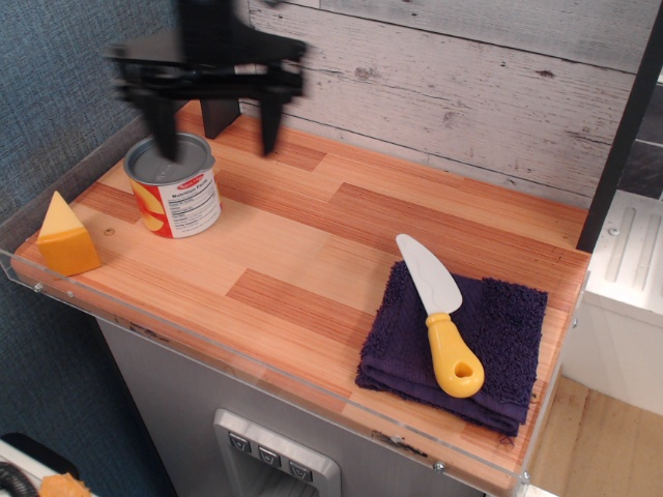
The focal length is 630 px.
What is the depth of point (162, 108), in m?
0.337
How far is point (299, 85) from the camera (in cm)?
34.7
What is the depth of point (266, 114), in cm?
34.8
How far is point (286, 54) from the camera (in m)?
0.331
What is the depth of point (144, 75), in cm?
33.1
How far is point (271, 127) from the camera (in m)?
0.356
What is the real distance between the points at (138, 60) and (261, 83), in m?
0.065
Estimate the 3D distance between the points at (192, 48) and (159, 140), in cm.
6.3
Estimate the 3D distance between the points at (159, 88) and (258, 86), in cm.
5.3
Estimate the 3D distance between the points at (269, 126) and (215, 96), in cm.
3.4
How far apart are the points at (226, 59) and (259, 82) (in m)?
0.027
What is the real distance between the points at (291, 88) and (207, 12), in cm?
6.4
